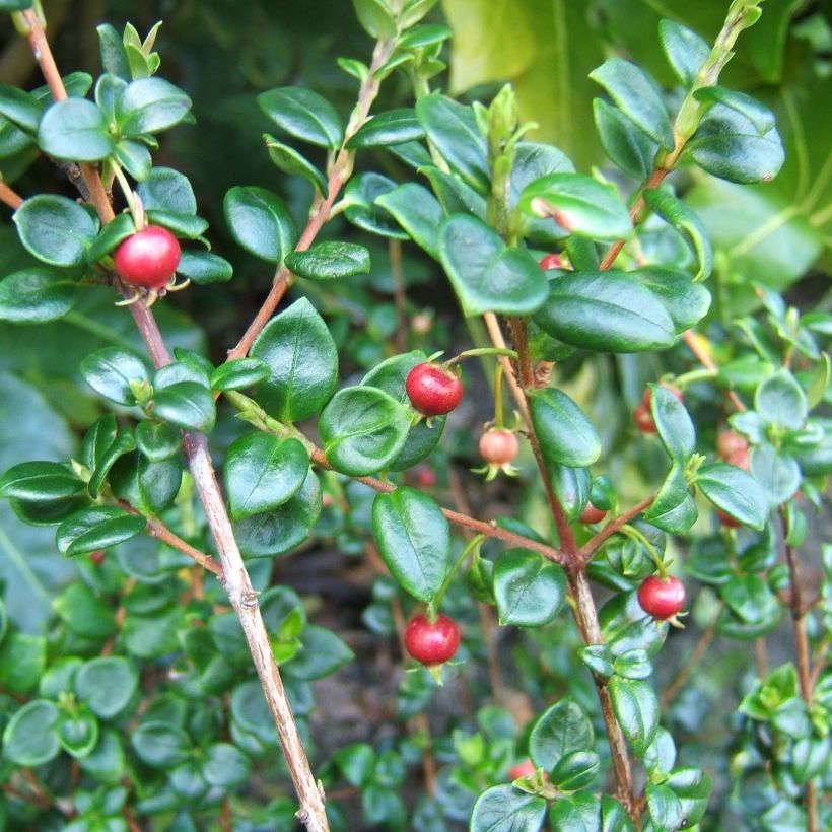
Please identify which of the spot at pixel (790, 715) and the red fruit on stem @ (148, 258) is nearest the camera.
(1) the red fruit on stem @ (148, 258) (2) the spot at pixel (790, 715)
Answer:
1
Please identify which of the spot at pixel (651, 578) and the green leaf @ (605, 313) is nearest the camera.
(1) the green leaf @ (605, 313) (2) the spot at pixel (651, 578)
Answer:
1
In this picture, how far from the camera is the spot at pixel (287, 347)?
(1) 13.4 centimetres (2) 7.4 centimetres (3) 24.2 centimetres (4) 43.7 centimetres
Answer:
3
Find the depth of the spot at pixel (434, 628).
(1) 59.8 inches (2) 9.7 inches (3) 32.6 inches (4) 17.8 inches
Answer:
2
